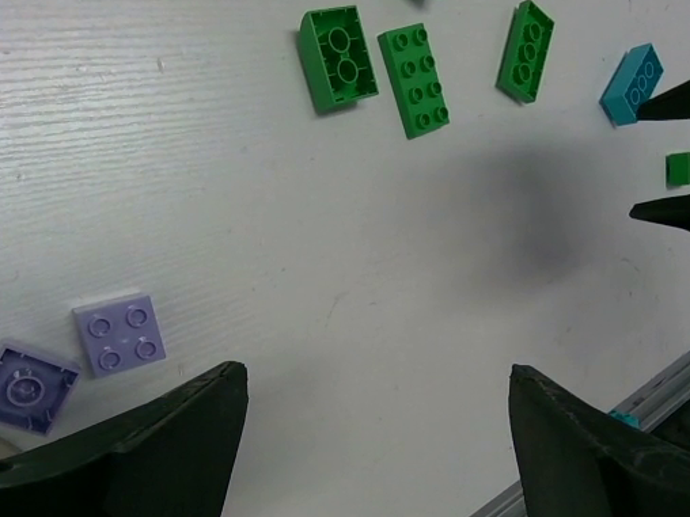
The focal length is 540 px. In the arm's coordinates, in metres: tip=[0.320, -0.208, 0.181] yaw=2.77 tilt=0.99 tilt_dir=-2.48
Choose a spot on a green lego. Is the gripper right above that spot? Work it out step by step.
Green lego: at (333, 52)
Going straight down, the gripper lands at: (193, 325)
Gap right in the picture: about 0.070 m
Gap up in the picture: about 0.148 m
Picture right, in the arm's axes = (cos(yaw), sin(yaw)) = (cos(2.77), sin(2.77)) = (-0.932, 0.363)
Picture up, in the arm's axes = (-sin(yaw), cos(yaw)) = (-0.363, -0.932)
Move = gap right * picture right + gap up * picture up = 0.070 * (-0.932, 0.363) + 0.148 * (-0.363, -0.932) = (-0.119, -0.113) m
Goal = tip + move = (0.320, -0.208) + (-0.119, -0.113) = (0.201, -0.321) m
Distance to move = sqrt((-0.119)^2 + (-0.113)^2) = 0.164 m
Lined up (within 0.02 m)? 0.164 >= 0.02, so no
